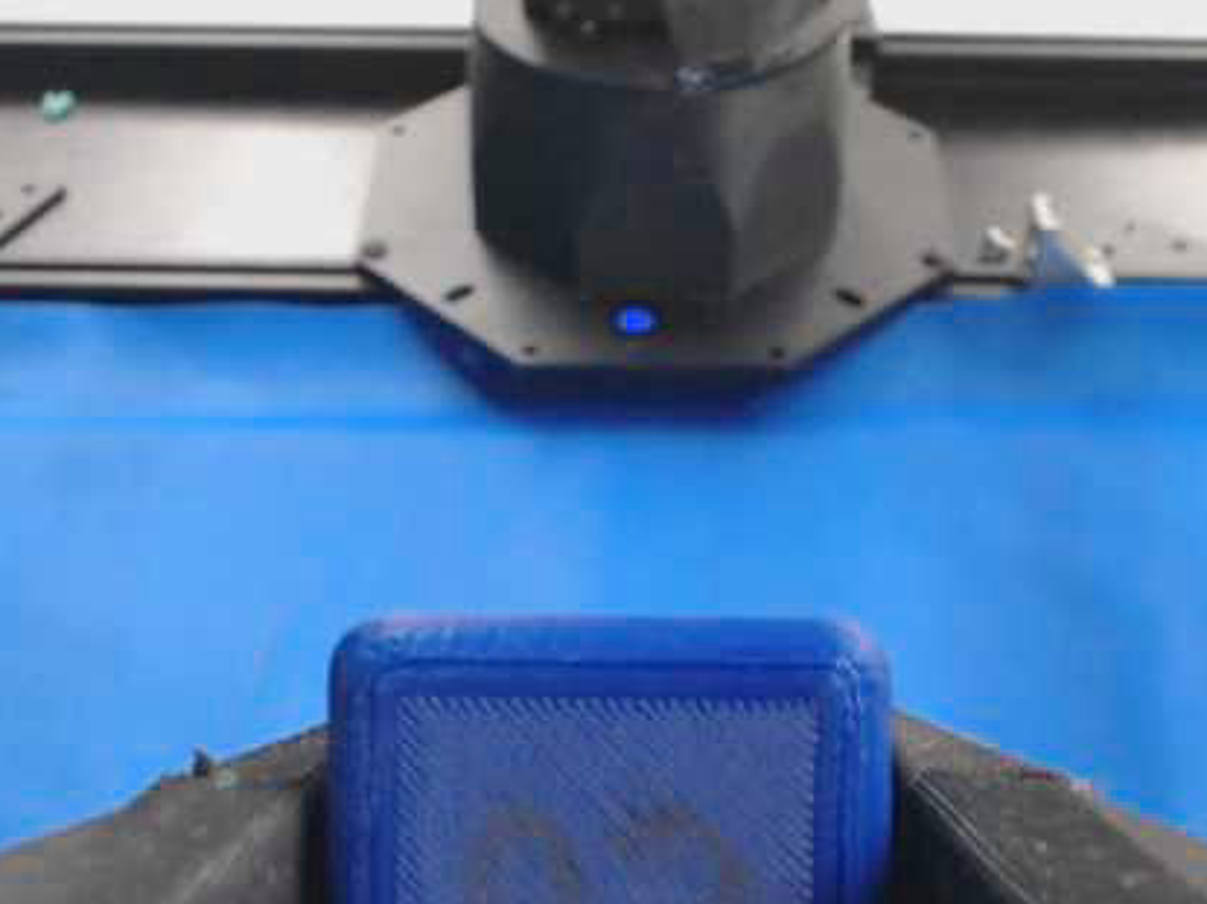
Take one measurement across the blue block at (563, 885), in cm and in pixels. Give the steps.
Physical span ≈ 4.1 cm
Edge pixels: (328, 883), (882, 890)
Span in the image = √((882 - 328)² + (890 - 883)²) = 554 px
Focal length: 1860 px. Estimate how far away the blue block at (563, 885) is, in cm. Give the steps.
Distance from the camera = focal length × physical span / span in the image = 1860 × 4.1 / 554 = 13.8 cm
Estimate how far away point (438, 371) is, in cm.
60.0
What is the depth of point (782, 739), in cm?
13.7
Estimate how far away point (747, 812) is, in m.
0.138
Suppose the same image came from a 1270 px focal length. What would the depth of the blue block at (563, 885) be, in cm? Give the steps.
Distance from the camera = focal length × physical span / span in the image = 1270 × 4.1 / 554 = 9.4 cm
